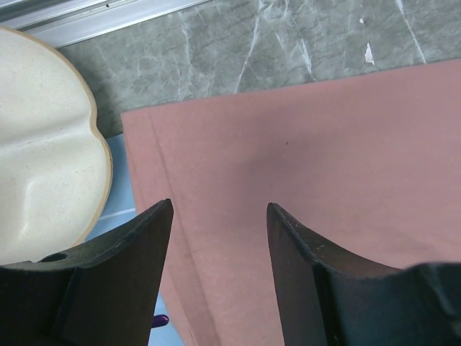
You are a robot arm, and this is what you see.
distance, fingertips to the cream divided dish seen at (x=56, y=162) (centimetres)	18.7
the fabric seen at (x=357, y=154) left-right relation to gripper	right
the fabric seen at (x=357, y=154) offset from fingertips along pointing direction (centimetres)	10.7
